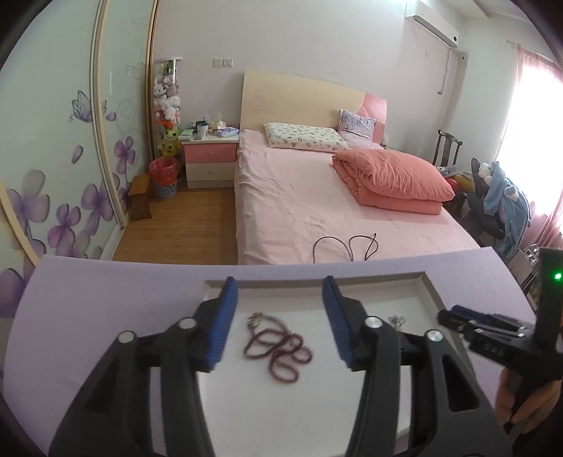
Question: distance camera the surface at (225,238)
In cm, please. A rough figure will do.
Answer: 137 cm

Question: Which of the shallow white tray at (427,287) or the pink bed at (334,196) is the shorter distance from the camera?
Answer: the shallow white tray

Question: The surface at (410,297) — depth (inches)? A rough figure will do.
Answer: 11 in

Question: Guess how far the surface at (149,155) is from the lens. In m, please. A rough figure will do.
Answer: 1.70 m

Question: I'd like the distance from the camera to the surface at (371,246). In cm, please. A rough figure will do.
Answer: 84 cm

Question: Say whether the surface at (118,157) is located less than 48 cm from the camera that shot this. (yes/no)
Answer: no

